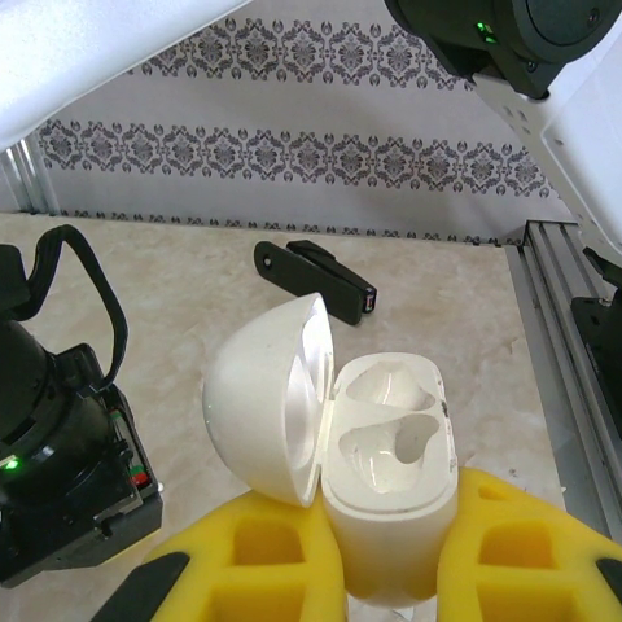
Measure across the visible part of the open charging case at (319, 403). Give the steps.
Physical span ≈ 4.2 cm
Endpoints: (244, 326), (444, 531)
Span in the image = √((444 − 244)² + (531 − 326)²) = 286 px
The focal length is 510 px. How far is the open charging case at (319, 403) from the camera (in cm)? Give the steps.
Depth = focal length × physical span ÷ span in the image = 510 × 4.2 ÷ 286 = 7.5 cm
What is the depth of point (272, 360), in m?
0.07
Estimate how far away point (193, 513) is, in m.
0.32
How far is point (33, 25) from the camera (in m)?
0.13
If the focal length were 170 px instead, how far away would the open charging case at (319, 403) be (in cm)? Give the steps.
Depth = focal length × physical span ÷ span in the image = 170 × 4.2 ÷ 286 = 2.5 cm
